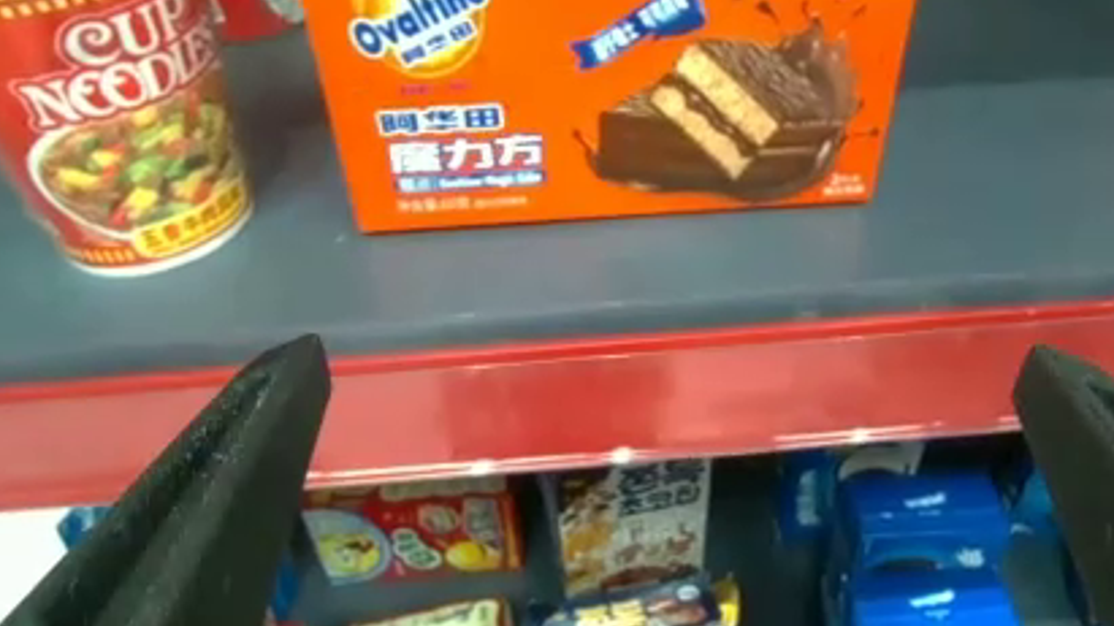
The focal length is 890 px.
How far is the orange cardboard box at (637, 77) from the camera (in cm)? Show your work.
True size ≈ 17.4 cm
Edge pixels: (321, 77), (898, 77)
Apparent size = 898 − 321 = 577 px
Depth = focal length × true size ÷ apparent size = 890 × 17.4 ÷ 577 = 26.8 cm
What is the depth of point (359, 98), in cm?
26.1
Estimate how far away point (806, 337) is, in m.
0.266
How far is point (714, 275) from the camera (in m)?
0.282
